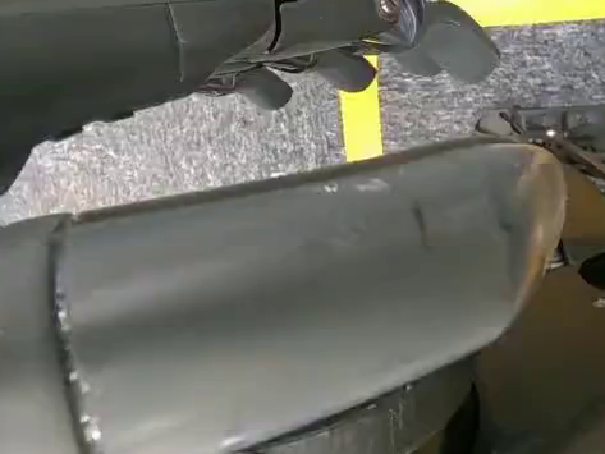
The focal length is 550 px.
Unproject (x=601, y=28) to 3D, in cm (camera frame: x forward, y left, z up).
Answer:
(47.4, -27.7, 18.4)

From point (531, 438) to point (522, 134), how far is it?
451 millimetres

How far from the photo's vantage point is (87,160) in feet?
3.396

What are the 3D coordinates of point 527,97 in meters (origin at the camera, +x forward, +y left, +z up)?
(0.534, -0.230, 0.132)

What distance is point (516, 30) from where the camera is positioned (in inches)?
20.47

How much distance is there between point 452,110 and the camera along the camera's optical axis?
1.928 feet

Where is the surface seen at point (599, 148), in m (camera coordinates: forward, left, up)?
(0.503, -0.288, 0.076)

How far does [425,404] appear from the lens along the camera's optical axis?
12.0cm

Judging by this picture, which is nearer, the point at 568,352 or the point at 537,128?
the point at 568,352

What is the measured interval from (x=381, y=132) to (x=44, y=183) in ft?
2.587

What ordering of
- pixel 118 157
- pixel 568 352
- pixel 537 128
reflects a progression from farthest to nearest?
pixel 118 157
pixel 537 128
pixel 568 352

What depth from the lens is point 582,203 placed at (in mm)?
311

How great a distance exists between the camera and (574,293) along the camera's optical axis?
213mm

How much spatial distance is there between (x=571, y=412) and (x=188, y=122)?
76.2 cm

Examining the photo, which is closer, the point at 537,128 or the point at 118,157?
the point at 537,128

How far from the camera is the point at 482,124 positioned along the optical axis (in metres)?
0.564

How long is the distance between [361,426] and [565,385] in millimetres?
88

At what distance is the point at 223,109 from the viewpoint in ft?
2.602

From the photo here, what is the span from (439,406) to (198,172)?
0.780 m

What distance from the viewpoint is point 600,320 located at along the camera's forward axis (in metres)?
0.194

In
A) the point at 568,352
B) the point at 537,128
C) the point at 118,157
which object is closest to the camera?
the point at 568,352

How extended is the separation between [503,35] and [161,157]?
0.578 m
